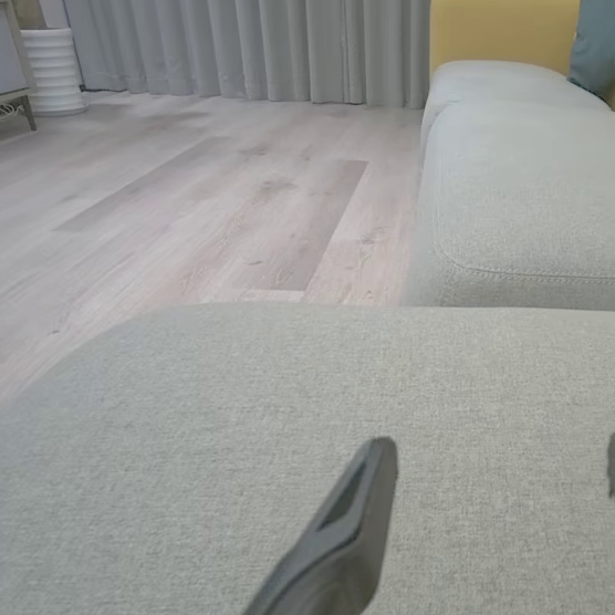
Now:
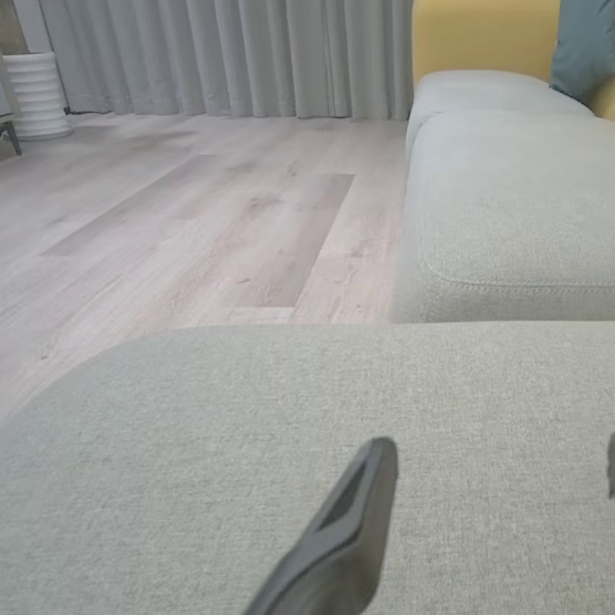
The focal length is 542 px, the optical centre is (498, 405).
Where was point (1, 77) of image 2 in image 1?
[18, 52]
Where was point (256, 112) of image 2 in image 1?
[270, 95]
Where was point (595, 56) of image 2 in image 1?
[614, 51]
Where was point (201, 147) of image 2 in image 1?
[215, 129]
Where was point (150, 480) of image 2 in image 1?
[173, 446]
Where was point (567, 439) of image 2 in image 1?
[584, 423]
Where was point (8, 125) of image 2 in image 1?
[23, 100]
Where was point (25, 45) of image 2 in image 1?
[43, 20]
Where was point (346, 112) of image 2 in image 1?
[361, 99]
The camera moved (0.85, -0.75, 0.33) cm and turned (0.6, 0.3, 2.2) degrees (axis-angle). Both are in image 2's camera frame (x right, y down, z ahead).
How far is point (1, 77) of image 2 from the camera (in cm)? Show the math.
In image 1: (18, 52)
Lens distortion: too large to triangulate
Estimated depth ≈ 215.5 cm
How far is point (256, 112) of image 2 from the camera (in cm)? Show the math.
In image 1: (270, 95)
Lens distortion: small
Corrected for the turn = (270, 95) rotated by (-0.6, -0.3, -2.2) degrees = (256, 111)
Parallax in y = 111 - 112 = -1 px, too small to triangulate
Estimated depth ≈ 325.4 cm
